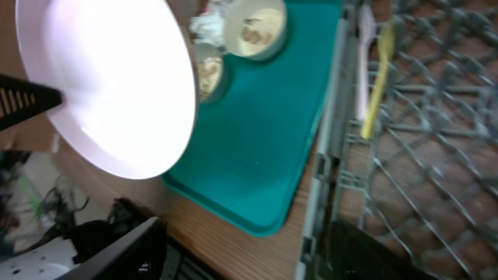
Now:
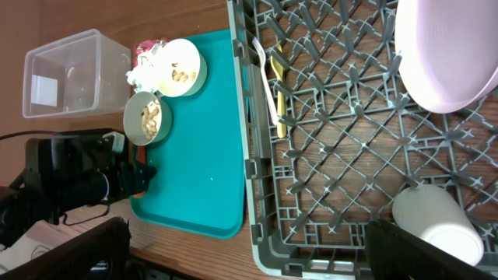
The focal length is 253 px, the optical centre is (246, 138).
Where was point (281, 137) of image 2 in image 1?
[365, 138]
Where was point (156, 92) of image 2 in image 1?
[220, 48]
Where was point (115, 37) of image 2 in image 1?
out of view
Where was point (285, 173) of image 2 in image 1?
[353, 183]
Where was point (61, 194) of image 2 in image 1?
moved
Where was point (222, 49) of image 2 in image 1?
[311, 14]
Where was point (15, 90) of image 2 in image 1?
hidden
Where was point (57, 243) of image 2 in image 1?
[78, 180]
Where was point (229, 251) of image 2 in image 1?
[255, 251]
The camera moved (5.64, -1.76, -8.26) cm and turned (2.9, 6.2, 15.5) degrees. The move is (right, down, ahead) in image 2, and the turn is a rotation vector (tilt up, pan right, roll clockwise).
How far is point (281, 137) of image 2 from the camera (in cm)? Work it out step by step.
Match in image 1: (365, 138)
Lens distortion: small
With the camera's turn undone = (365, 138) rotated by (-2.9, -6.2, -15.5) degrees = (331, 124)
Shift in x = 331 - 281 = 50 px
Pixels from centre = 331 - 246 = 85 px
Depth = (focal length * move right - pixels from centre * move ahead) / shift = (253 * 5.64 - 85 * (-8.26)) / 50 = (1426.92 - (-702.1)) / 50 = 2129.02 / 50 = 42.6 cm
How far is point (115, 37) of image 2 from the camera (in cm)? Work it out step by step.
Match in image 1: out of view, so can't triangulate
Depth by eye: about 67.5 cm
